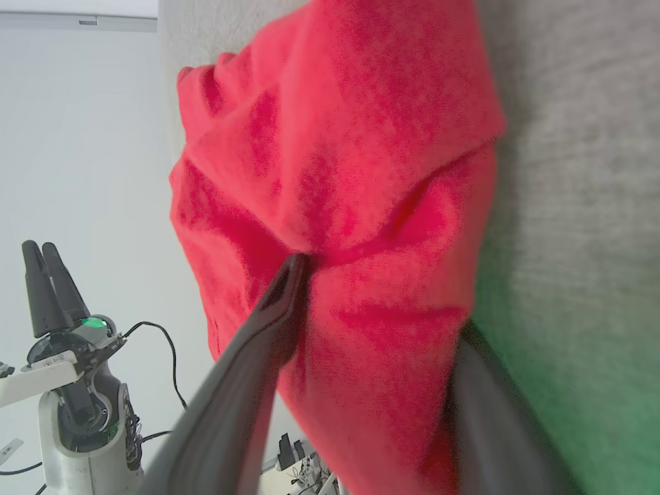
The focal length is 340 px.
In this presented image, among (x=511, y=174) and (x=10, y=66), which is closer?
(x=511, y=174)

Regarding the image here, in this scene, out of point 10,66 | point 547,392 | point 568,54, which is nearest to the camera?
point 568,54

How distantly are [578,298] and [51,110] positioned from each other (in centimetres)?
100.8

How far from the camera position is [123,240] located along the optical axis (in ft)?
2.672

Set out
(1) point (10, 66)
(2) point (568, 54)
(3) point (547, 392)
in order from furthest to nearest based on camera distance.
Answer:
(1) point (10, 66) > (3) point (547, 392) > (2) point (568, 54)

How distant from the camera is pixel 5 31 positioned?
2.309ft

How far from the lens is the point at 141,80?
0.834 metres

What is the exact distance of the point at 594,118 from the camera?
49 mm

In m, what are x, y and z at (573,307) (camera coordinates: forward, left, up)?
(0.061, -0.047, -0.012)

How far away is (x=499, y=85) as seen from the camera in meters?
0.060

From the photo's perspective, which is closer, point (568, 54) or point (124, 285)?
point (568, 54)

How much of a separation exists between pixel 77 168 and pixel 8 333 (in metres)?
0.382

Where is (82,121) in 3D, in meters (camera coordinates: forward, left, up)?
(0.782, 0.560, 0.287)

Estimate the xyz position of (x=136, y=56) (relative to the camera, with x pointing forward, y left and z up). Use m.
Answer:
(0.826, 0.468, 0.463)

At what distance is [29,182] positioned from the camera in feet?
2.404

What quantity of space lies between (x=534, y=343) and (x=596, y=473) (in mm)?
32

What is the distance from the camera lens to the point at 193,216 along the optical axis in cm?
13.6

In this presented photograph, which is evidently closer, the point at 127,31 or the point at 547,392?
the point at 547,392

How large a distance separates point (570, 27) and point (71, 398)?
0.395 metres

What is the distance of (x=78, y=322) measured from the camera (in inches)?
12.49

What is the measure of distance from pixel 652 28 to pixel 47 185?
974 millimetres

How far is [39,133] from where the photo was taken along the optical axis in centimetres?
74.9

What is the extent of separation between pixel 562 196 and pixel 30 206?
96.3 centimetres
